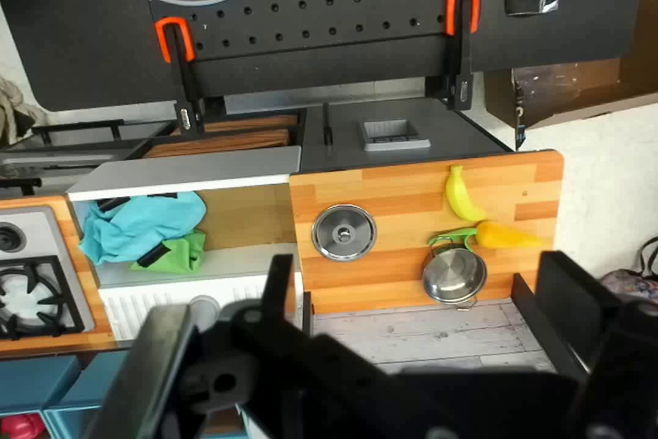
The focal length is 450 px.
- the lid seen at (343,226) width across: 9.8 cm
- spatial distance the lid seen at (343,226) to the yellow banana seen at (470,212): 18.8 cm
